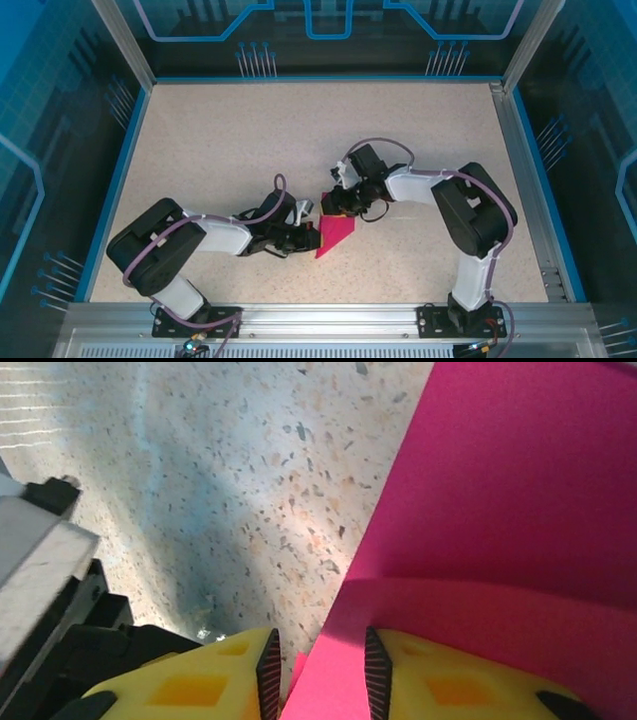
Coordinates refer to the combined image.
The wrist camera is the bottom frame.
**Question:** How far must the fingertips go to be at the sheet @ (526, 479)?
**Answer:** 6 cm.

